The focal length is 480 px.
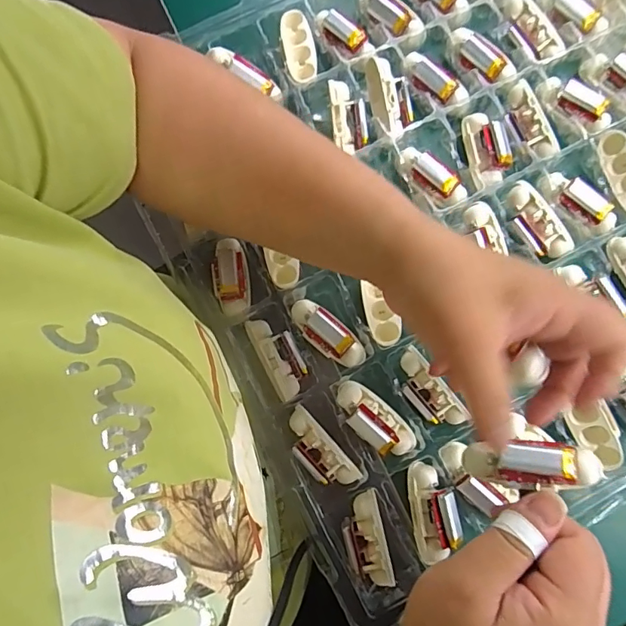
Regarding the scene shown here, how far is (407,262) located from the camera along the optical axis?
9.19 inches

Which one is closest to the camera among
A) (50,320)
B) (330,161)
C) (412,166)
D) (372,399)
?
(50,320)

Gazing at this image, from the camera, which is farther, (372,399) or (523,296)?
(372,399)

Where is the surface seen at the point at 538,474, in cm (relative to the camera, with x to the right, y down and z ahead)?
(11.0, 7.9, 22.9)

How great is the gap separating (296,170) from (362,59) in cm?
19.3

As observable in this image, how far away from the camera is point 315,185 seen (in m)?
0.256

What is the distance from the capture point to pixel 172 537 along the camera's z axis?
20.6cm

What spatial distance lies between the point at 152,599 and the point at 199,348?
0.114 meters

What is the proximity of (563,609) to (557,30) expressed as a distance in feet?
1.377

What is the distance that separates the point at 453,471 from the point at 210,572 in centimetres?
18.0

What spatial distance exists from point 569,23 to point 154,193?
352 mm

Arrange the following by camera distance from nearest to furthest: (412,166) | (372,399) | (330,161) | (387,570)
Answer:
(330,161), (387,570), (372,399), (412,166)

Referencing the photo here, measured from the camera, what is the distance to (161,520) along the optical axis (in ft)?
0.674

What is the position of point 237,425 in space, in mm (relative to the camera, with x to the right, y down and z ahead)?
(-40, 60, 250)

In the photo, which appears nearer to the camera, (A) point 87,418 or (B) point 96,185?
(A) point 87,418

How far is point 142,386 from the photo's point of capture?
20.3 cm

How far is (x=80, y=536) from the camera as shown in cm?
18.3

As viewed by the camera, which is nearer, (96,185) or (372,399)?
(96,185)

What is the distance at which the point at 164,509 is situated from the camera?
0.208 m

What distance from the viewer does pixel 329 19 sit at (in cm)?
40.5

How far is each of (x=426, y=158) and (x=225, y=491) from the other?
0.910 ft

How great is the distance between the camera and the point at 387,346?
33.8cm

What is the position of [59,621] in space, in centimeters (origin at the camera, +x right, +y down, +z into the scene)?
(-9.5, 11.6, 17.1)
